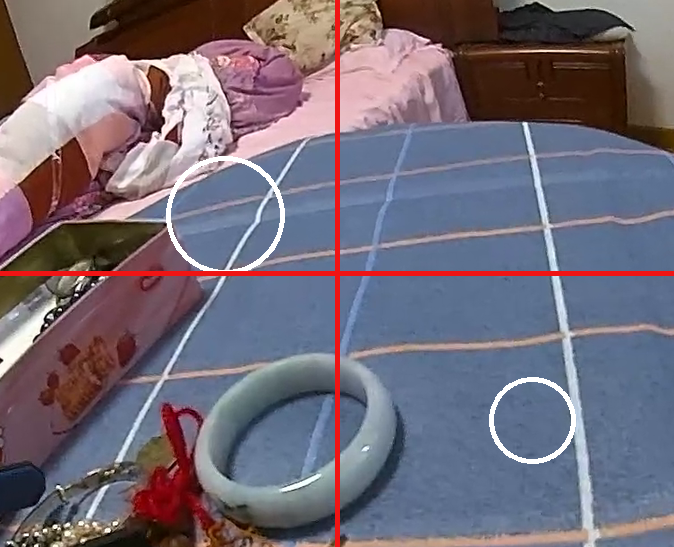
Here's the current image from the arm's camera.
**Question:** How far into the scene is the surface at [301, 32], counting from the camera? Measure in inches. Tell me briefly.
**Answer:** 66.5 inches, roughly.

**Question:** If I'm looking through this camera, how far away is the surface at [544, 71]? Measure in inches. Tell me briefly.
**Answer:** About 59.8 inches from the camera.

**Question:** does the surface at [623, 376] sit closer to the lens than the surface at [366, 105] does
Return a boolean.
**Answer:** true

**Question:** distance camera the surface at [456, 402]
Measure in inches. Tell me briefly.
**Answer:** 7.2 inches, roughly.

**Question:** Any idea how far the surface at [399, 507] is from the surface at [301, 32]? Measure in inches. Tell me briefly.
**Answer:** approx 69.8 inches

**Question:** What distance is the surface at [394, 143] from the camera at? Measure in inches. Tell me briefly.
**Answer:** Looks like 16.5 inches.

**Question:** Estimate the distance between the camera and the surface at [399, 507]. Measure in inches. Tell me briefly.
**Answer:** 6.0 inches.

